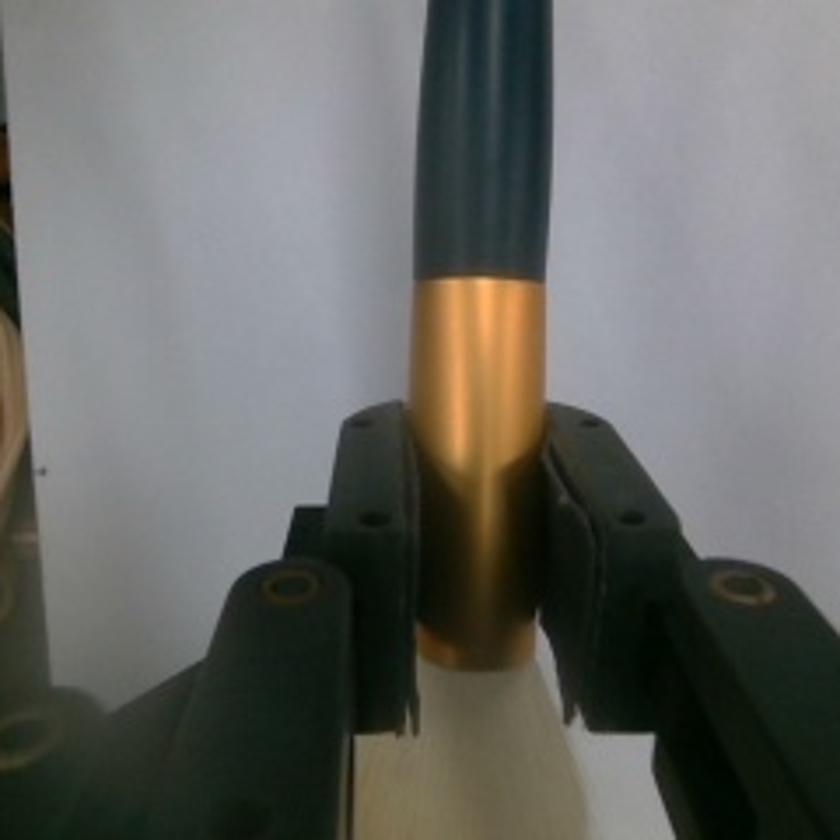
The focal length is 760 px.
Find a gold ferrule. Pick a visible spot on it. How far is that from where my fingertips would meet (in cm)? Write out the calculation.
Where the fingertips would meet: at (461, 462), depth ≈ 11.2 cm
Gold ferrule: at (477, 390), depth ≈ 8.0 cm
Forward = object depth − fingertip depth = 8.0 − 11.2 = -3.2 cm
Right of the fingertips ≈ -0.1 cm
Down from the fingertips ≈ -0.9 cm
Straight-line distance = √(forward² + right² + down²) = √((-3.2)² + (-0.1)² + (-0.9)²) = 3.3 cm
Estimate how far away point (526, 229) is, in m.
0.080
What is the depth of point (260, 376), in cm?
17.9
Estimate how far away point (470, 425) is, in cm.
8.1
